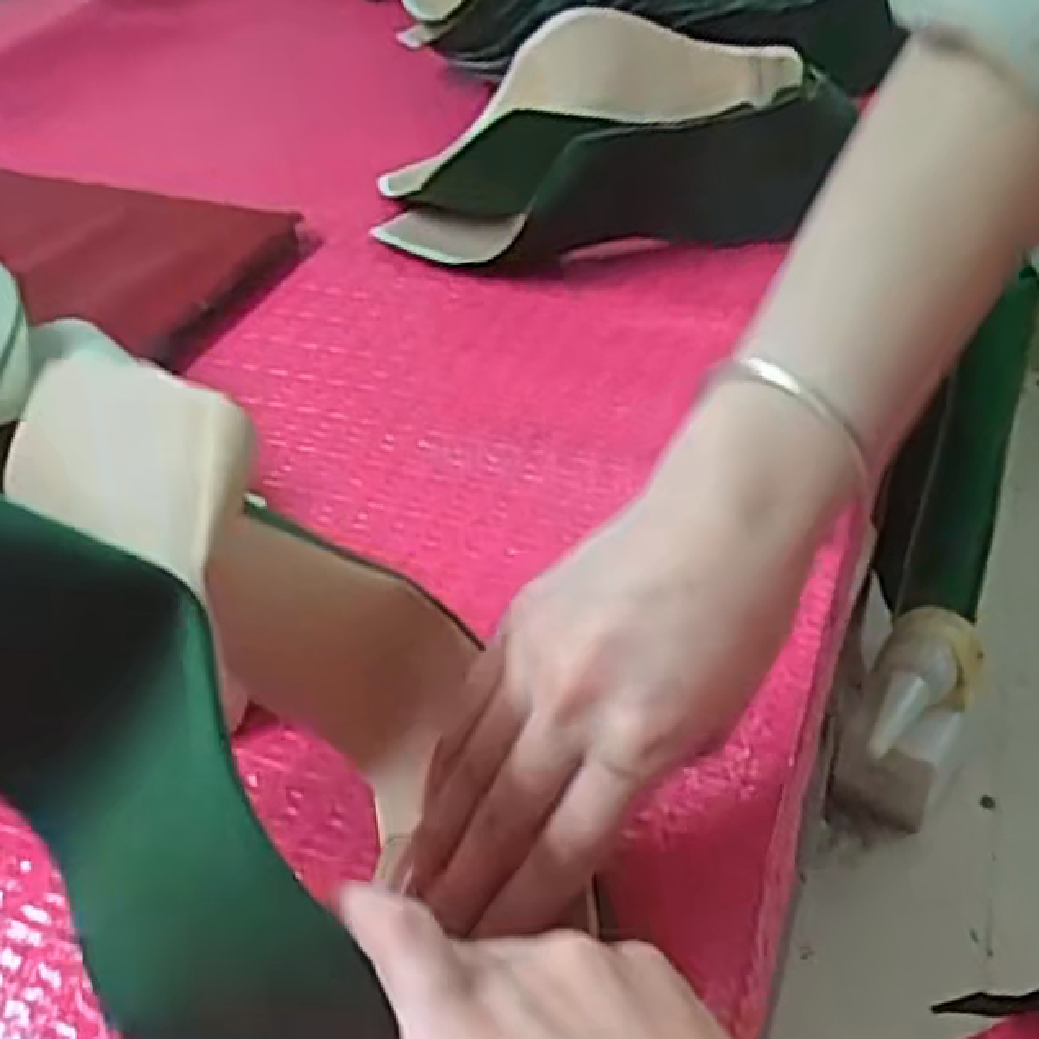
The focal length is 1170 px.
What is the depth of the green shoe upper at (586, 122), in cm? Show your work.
Endpoints: (377, 182), (852, 127)
Actual size ≈ 25.3 cm
Apparent size = √((852 − 377)² + (182 − 127)²) = 478 px
Distance = focal length × actual size / apparent size = 1170 × 25.3 / 478 = 61.9 cm
